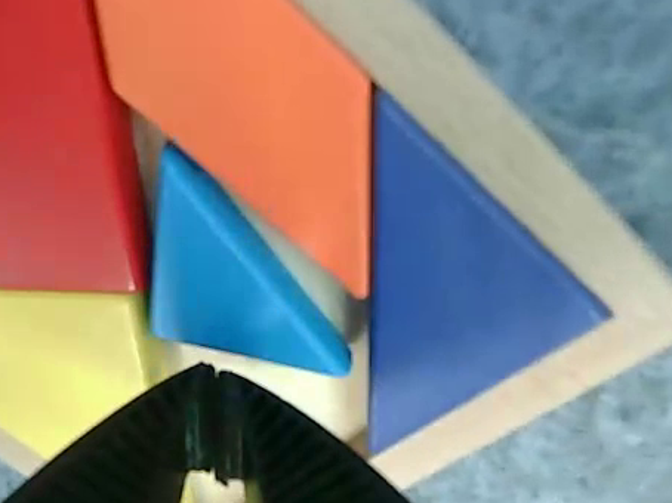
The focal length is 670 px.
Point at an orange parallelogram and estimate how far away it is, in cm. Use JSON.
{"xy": [231, 70], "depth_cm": 9.0}
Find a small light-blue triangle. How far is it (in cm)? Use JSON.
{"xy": [231, 290], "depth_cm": 10.8}
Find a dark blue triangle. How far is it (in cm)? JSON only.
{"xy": [452, 277], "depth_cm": 10.1}
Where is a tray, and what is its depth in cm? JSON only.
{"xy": [511, 164], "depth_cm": 9.1}
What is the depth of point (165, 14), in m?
0.09
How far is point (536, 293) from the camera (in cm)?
10.0
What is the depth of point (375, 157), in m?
0.09
